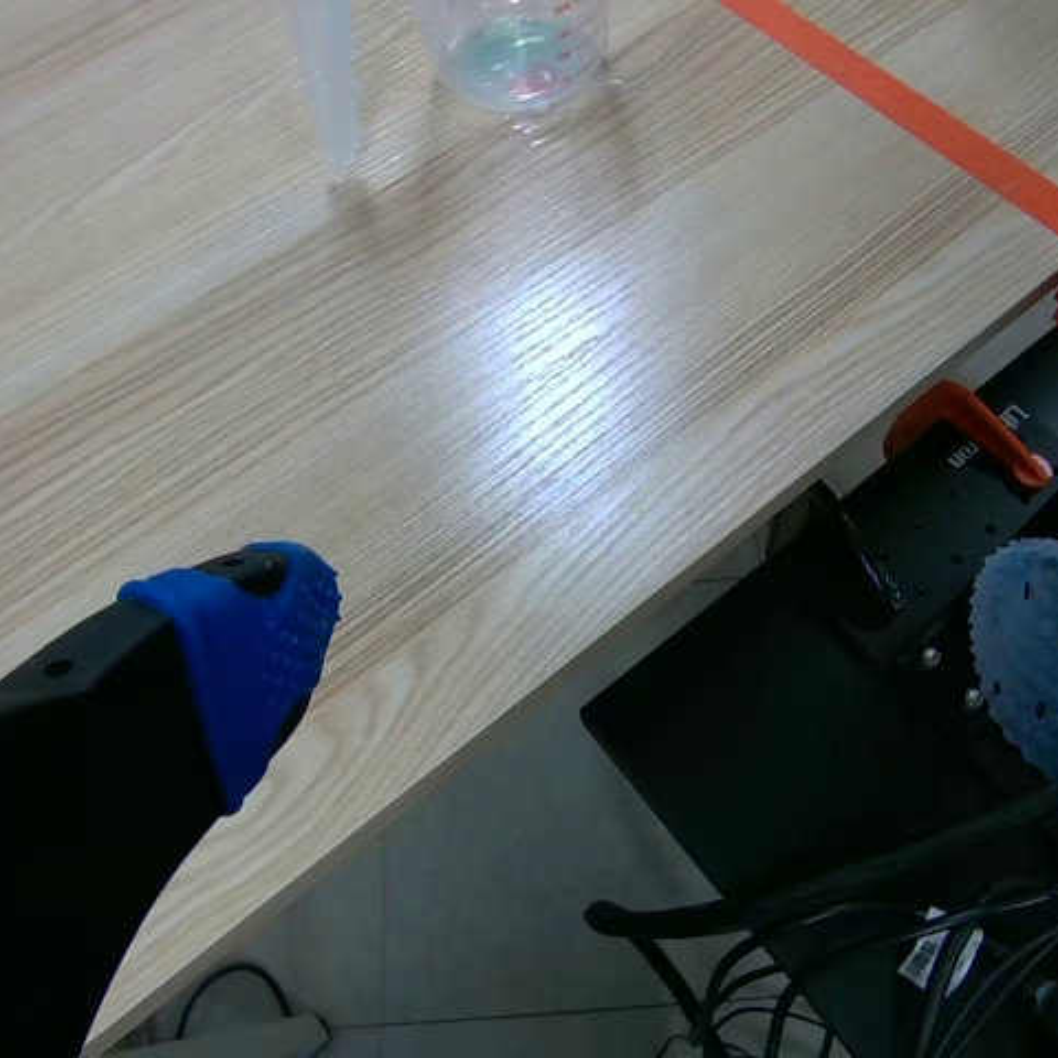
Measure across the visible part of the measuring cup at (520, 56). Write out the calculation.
Physical size ≈ 6.9 cm
Edges: (433, 56), (602, 56)
Apparent size = 602 − 433 = 169 px
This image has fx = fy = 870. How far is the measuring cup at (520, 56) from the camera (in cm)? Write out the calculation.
Depth = focal length × physical size / apparent size = 870 × 6.9 / 169 = 35.5 cm
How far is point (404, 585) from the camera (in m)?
0.276
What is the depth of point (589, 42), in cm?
34.3
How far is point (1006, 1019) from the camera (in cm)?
40.6
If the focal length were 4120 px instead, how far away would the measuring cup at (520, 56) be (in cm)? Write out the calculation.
Depth = focal length × physical size / apparent size = 4120 × 6.9 / 169 = 168.2 cm
